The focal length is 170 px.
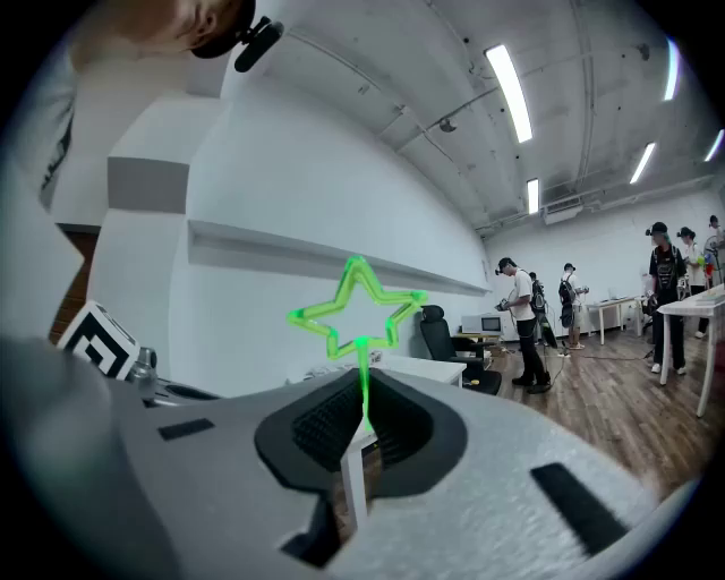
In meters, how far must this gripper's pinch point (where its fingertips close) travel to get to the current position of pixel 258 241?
0.972

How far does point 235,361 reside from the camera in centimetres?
67.5

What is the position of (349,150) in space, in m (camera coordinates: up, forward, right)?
(1.230, 1.312, -0.131)

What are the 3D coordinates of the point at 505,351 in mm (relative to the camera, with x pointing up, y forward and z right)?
(-1367, 2803, 2925)

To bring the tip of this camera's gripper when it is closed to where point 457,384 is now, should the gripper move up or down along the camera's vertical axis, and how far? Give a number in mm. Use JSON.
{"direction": "down", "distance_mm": 509}

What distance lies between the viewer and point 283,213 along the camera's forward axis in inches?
32.69

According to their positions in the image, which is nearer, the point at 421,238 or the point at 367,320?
the point at 367,320

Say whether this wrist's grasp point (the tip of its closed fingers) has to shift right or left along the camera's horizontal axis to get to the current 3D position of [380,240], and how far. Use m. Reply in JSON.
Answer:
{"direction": "right", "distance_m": 0.131}

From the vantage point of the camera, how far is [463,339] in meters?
1.623

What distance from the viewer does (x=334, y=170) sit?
114.0 centimetres

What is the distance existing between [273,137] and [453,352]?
2361 millimetres

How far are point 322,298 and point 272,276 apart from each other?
328mm

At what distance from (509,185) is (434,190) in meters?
1.815

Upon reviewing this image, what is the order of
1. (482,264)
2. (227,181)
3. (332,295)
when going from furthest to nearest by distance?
(482,264) → (332,295) → (227,181)

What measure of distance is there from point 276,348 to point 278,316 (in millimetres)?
170

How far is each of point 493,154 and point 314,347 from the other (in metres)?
3.609

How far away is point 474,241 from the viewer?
3565mm

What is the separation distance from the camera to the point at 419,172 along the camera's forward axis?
2.292 meters

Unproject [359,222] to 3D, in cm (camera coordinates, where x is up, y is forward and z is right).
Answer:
(45.2, 118.4, -3.0)

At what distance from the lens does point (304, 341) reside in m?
0.927

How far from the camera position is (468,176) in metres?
2.488

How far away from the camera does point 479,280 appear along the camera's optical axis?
3.167m

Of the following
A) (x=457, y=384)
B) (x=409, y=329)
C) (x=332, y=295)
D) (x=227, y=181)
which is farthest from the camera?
(x=409, y=329)

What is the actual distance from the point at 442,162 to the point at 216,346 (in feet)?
10.660

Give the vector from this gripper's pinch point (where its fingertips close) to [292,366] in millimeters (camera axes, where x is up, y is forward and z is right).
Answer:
(-393, 745, -384)

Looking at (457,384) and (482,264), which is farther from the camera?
(482,264)

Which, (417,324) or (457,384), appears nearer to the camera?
(457,384)
